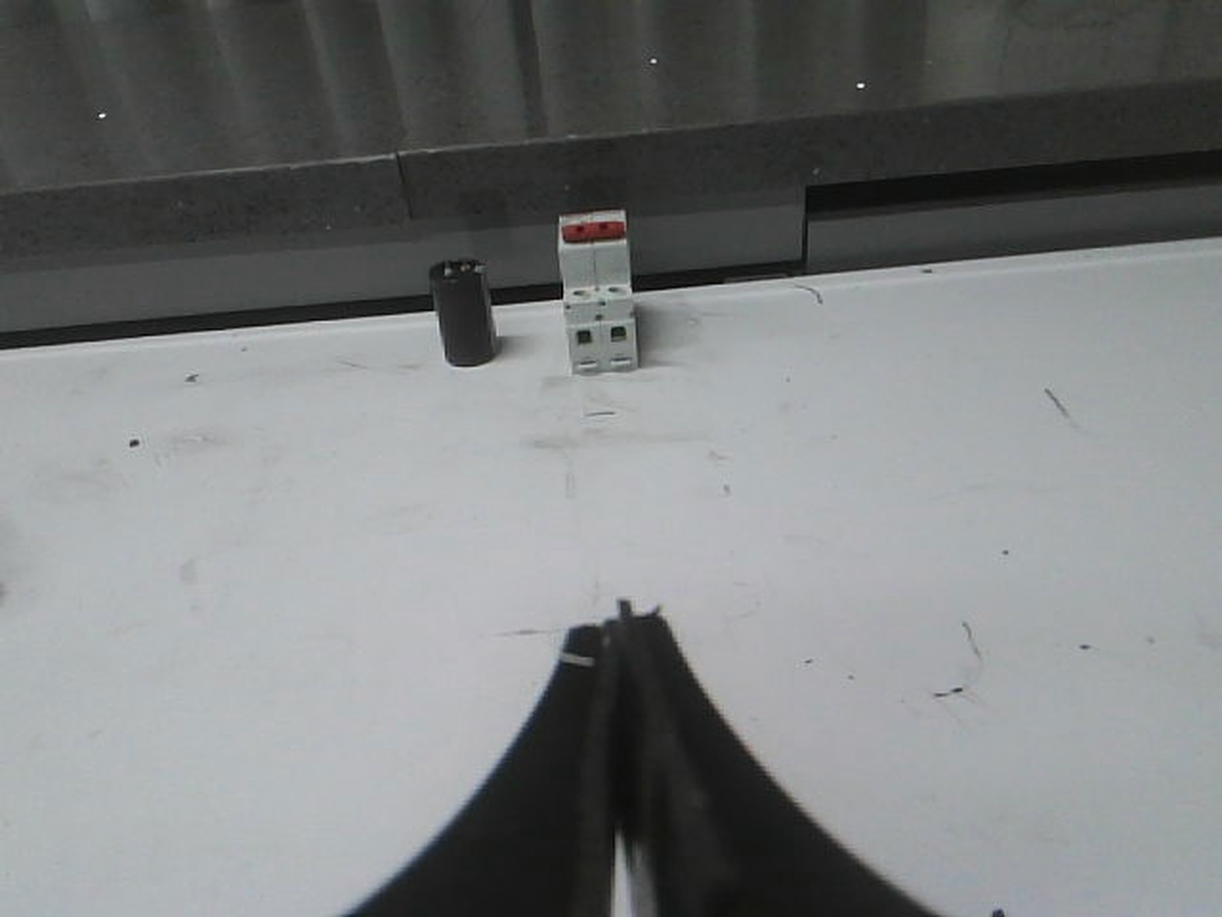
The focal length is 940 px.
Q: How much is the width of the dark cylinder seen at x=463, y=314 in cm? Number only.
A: 2.9
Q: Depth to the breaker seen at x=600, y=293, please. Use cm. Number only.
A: 46.9
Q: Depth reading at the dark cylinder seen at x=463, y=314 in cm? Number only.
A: 49.1
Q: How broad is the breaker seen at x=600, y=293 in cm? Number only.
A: 3.5
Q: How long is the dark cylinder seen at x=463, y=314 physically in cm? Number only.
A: 5.6
